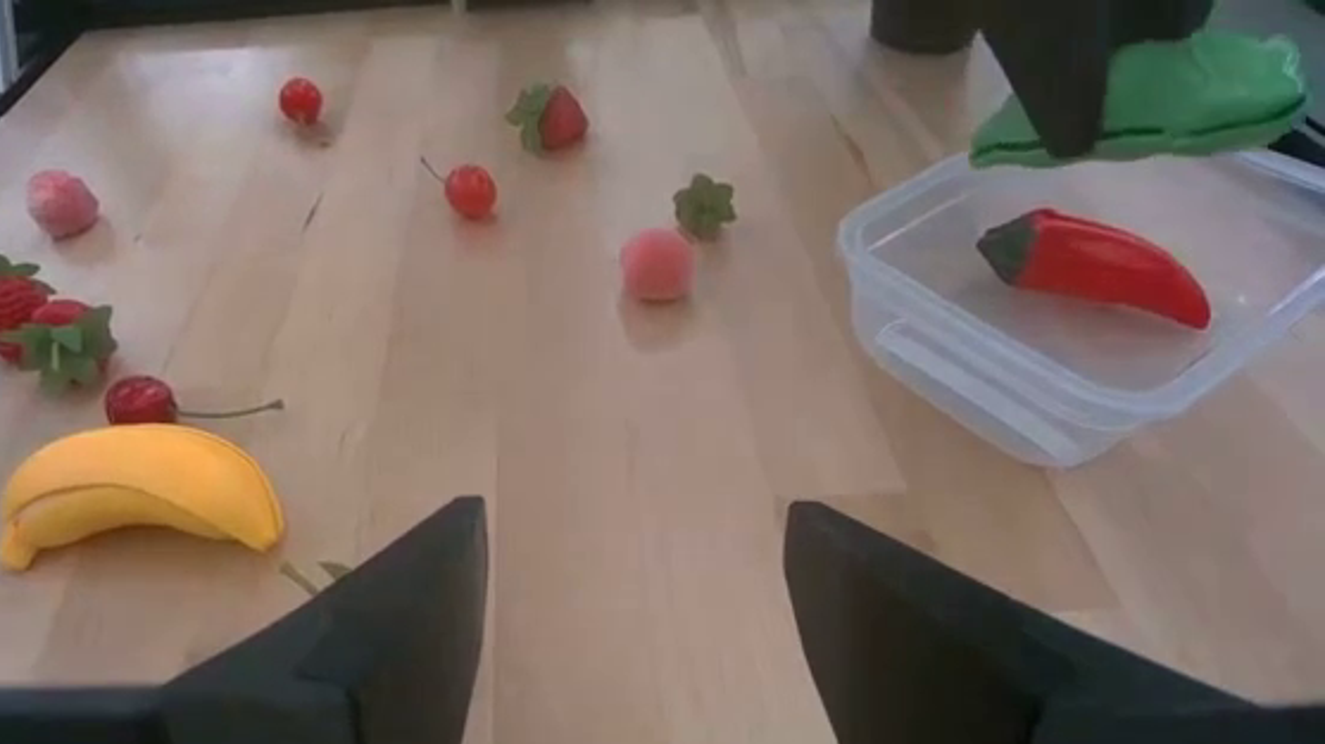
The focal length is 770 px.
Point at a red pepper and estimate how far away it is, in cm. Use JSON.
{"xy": [1093, 262], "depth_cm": 30.1}
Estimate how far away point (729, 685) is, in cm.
21.7
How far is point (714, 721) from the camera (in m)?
0.210
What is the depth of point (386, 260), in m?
0.367
